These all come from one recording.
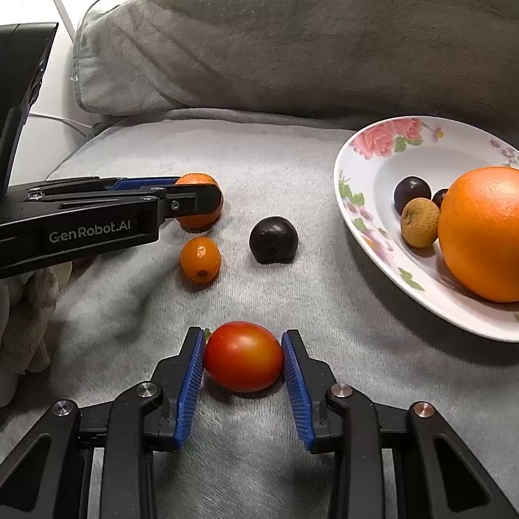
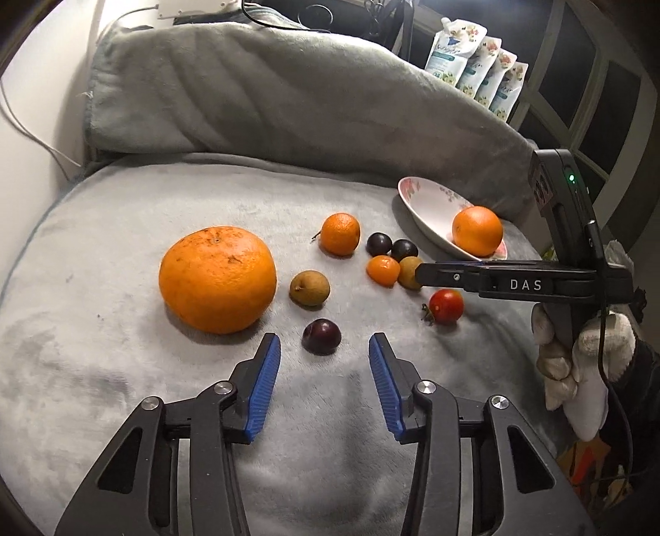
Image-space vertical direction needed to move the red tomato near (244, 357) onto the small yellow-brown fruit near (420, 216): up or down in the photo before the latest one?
Up

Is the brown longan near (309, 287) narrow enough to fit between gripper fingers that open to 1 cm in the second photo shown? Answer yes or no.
No

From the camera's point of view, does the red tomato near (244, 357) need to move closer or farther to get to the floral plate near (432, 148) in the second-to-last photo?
Farther

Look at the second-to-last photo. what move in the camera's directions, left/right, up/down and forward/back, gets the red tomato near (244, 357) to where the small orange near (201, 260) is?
Left: 2.3 cm; up: 3.8 cm; forward: 4.7 cm

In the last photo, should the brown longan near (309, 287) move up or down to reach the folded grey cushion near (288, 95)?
Up

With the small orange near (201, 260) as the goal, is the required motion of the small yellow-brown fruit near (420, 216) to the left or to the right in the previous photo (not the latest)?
Left

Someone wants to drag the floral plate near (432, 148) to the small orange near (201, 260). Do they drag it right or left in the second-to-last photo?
Left

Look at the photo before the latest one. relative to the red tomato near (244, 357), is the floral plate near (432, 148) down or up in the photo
Up

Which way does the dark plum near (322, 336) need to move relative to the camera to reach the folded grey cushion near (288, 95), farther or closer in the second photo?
Farther

